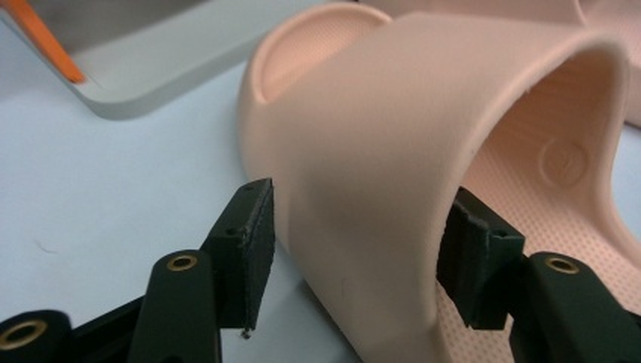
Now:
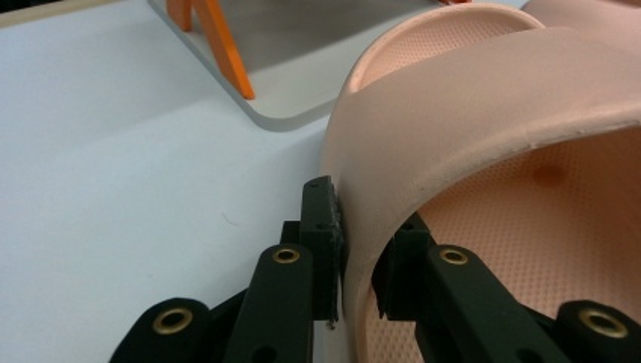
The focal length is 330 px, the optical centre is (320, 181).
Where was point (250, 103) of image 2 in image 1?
[79, 88]
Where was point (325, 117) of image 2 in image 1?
[185, 96]
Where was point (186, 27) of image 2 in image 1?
out of view
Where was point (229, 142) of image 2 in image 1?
[55, 142]
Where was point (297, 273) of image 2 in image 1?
on the gripper
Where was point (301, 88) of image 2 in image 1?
[154, 61]
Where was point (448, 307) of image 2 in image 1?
on the gripper
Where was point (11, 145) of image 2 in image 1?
out of view
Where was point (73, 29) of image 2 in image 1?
out of view
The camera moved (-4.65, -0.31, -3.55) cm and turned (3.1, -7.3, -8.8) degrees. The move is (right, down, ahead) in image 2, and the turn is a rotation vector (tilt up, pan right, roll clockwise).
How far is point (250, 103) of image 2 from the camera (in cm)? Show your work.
Match in image 1: (79, 88)
Lens distortion: small
With the camera's turn undone = (79, 88) rotated by (-3.1, 7.3, 8.8) degrees = (155, 84)
Shift in x = 155 − 250 = -95 px
Pixels from centre = 155 − 320 = -165 px
Depth = (focal length × move right − pixels from centre × move ahead) / shift = (330 × (-4.65) − (-165) × (-3.55)) / (-95) = (-1534.5 − 585.75) / (-95) = -2120.25 / (-95) = 22.3 cm
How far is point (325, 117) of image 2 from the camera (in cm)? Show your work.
Match in image 1: (185, 96)
Lens distortion: small
With the camera's turn undone = (185, 96) rotated by (-3.1, 7.3, 8.8) degrees = (245, 102)
Shift in x = 245 − 325 = -80 px
Pixels from centre = 245 − 320 = -75 px
Depth = (focal length × move right − pixels from centre × move ahead) / shift = (330 × (-4.65) − (-75) × (-3.55)) / (-80) = (-1534.5 − 266.25) / (-80) = -1800.75 / (-80) = 22.5 cm
